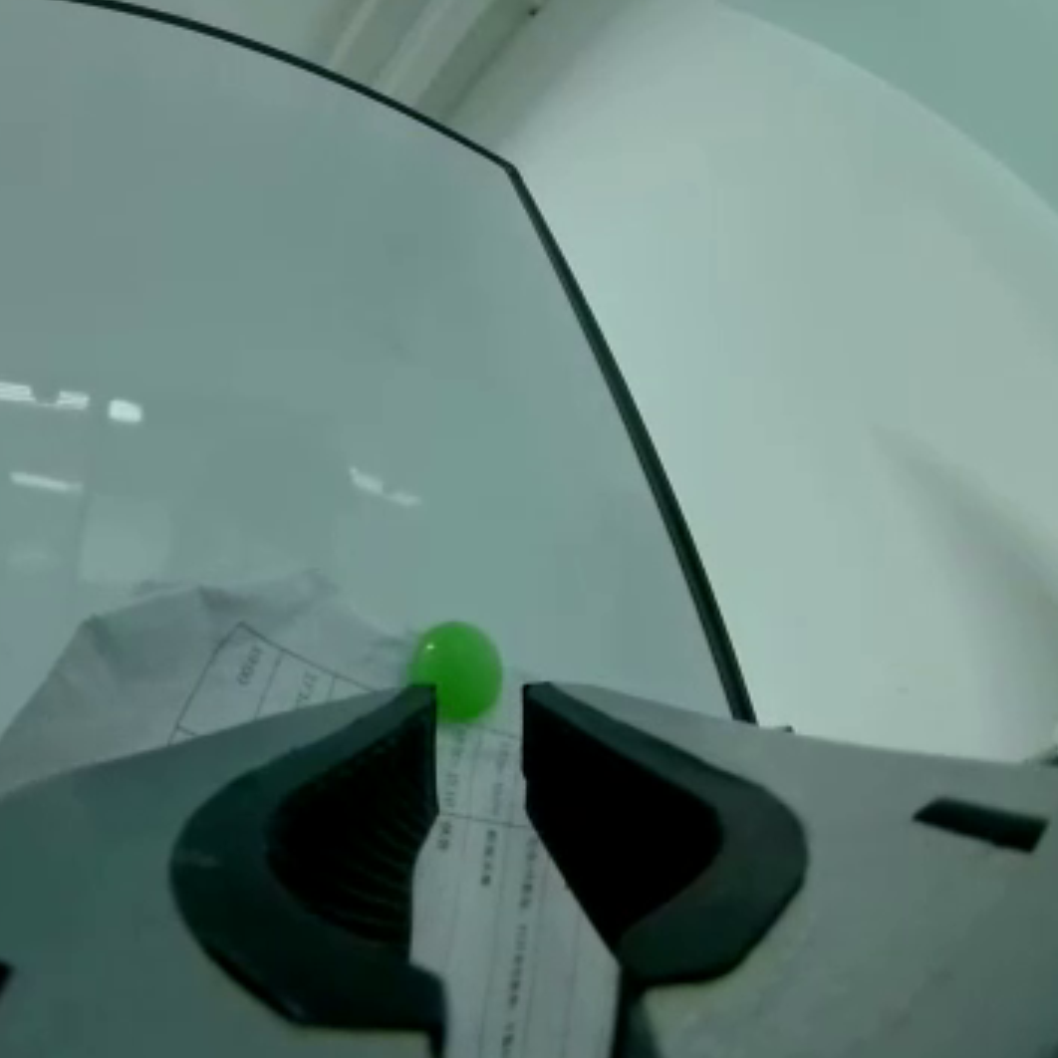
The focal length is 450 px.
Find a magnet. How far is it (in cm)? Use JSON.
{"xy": [461, 664], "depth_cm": 12.6}
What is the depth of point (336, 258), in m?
0.205
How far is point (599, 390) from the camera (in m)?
0.290
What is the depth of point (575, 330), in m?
0.317
